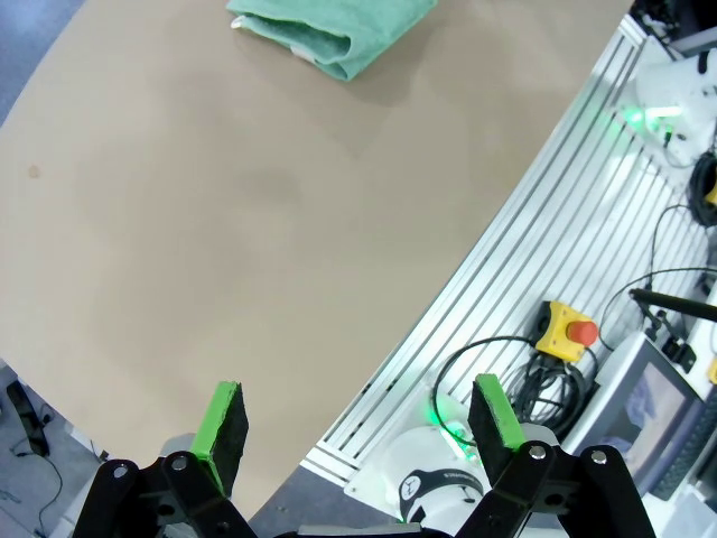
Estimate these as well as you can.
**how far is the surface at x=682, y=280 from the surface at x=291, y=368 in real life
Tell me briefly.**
~79.4 cm

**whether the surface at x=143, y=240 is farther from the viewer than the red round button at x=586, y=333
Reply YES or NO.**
NO

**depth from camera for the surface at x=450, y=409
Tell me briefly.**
62.5 cm.

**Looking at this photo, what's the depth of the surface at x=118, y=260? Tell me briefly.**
Maybe 41.7 cm.

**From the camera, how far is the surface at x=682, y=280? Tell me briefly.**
66.3 cm or so.

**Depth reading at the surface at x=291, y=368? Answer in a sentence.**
It's about 45.4 cm away.

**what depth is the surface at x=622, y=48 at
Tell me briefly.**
Maybe 57.9 cm.

